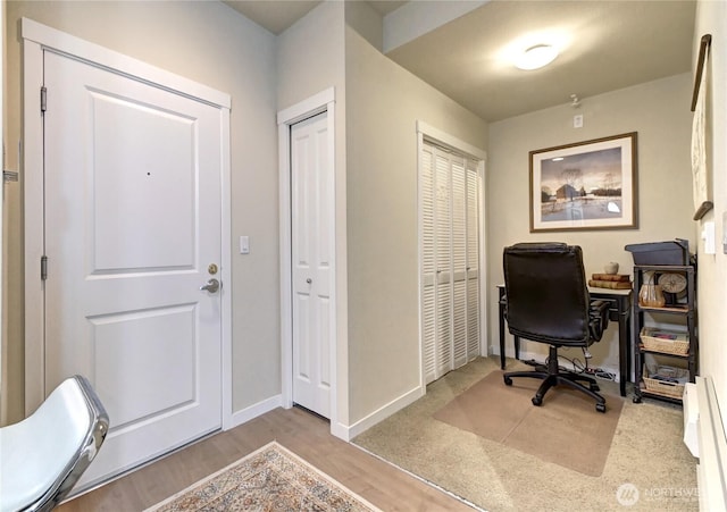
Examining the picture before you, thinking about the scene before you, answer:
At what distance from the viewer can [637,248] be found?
248 cm

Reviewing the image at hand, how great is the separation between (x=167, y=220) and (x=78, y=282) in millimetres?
495

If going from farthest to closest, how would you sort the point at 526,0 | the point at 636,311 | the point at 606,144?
the point at 606,144 > the point at 636,311 > the point at 526,0

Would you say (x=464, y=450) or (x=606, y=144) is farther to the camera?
(x=606, y=144)

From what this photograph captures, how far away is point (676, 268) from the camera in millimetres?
2305

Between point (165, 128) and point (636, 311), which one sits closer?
point (165, 128)

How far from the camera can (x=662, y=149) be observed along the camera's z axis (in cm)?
270

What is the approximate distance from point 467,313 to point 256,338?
2.00m

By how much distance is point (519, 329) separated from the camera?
260 cm

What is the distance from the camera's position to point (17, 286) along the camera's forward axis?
1.46 metres

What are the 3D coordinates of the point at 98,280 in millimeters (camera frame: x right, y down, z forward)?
(-1282, 121, 1668)

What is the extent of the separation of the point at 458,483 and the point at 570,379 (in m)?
1.46

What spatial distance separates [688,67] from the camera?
8.18 feet

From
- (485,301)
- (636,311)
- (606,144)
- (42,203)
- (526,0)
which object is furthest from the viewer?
(485,301)

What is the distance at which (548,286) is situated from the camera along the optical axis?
94.2 inches

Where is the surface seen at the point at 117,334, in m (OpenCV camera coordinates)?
(-1.23, 0.39, 1.72)

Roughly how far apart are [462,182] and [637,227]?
4.75 ft

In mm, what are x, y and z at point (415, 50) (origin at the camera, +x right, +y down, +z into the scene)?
(338, -1346, 2260)

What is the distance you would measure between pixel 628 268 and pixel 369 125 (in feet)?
8.06

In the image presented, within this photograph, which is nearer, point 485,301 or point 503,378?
point 503,378

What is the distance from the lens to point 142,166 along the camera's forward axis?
1.80m

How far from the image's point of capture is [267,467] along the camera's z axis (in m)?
1.76

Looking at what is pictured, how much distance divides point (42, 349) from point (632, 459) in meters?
2.87
